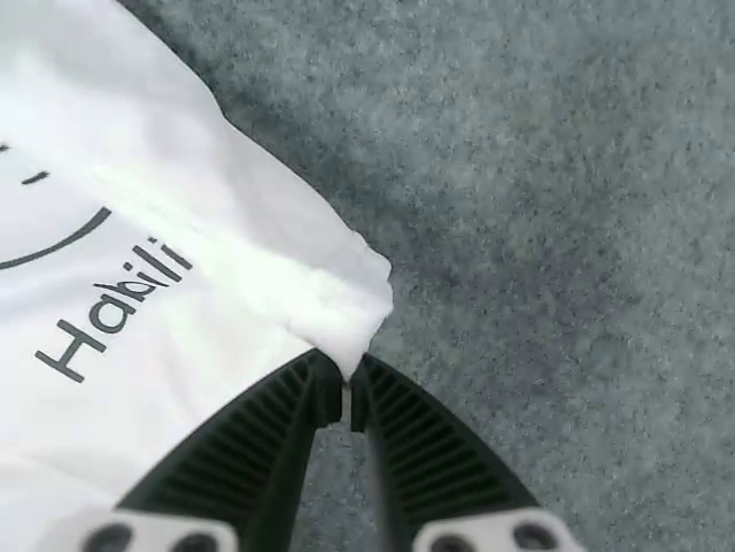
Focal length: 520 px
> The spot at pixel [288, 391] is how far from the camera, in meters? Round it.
approximately 0.11m
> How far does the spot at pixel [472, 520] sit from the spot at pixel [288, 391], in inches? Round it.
approximately 2in
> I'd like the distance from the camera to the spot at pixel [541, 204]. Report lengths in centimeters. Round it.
approximately 23cm
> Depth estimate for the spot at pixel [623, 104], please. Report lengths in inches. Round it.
approximately 9in
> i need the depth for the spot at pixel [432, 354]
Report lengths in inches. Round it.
approximately 9in
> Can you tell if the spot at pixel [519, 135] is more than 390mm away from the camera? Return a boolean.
false
